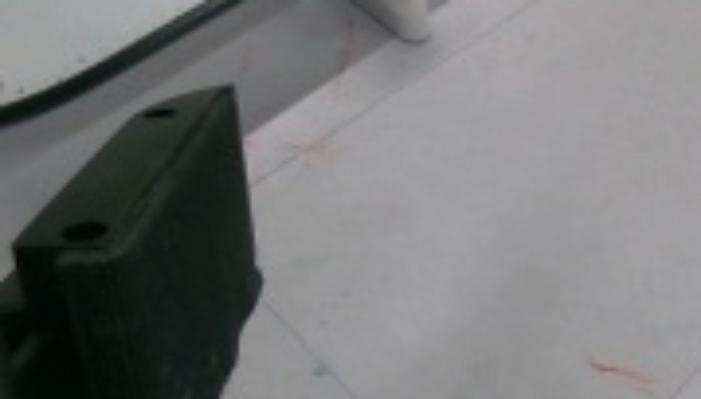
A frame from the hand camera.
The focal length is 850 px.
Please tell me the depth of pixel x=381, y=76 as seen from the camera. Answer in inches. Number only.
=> 8.1
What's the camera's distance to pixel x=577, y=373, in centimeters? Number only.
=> 16.0
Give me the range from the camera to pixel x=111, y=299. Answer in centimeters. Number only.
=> 8.1
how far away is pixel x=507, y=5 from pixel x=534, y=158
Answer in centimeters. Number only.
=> 5.0
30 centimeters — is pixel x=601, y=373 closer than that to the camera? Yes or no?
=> yes
